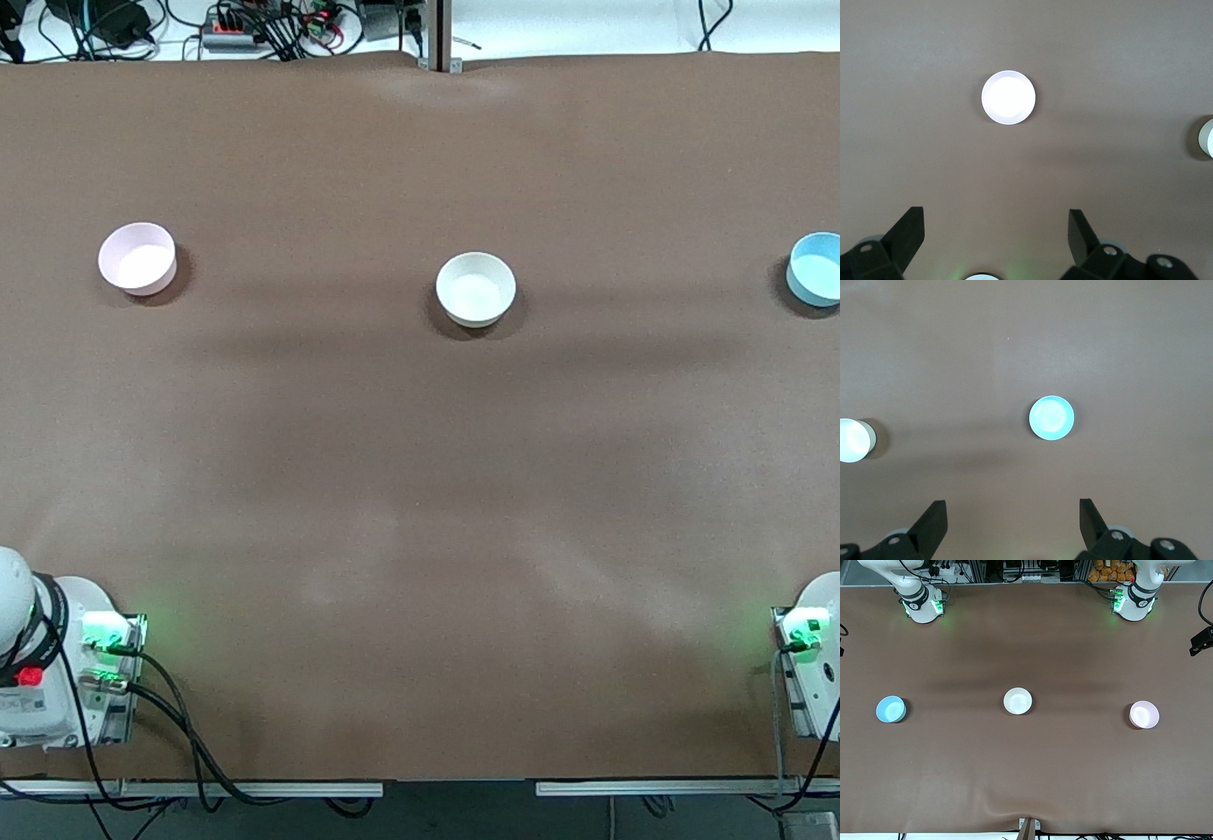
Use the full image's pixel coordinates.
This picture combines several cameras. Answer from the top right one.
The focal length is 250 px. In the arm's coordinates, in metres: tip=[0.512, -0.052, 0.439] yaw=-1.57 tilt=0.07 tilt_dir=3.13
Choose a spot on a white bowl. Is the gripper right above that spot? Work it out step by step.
White bowl: pixel (1008, 98)
Spot straight below the gripper: (1008, 126)
Error right in the image ≈ 0.002 m
Error up in the image ≈ 0.069 m
Image right, in the arm's axes = (cos(yaw), sin(yaw)) = (cos(-1.57), sin(-1.57)) = (0.001, -1.000)
Image up, in the arm's axes = (-sin(yaw), cos(yaw)) = (1.000, 0.001)
Move = error right · image right + error up · image up = 0.002 · (0.001, -1.000) + 0.069 · (1.000, 0.001) = (0.069, -0.002) m
Goal = tip + move = (0.512, -0.052) + (0.069, -0.002) = (0.581, -0.054) m
Distance to move = √(0.069² + (-0.002)²) = 0.069 m
Lined up (within 0.02 m)? 0.069 ≥ 0.02, so no
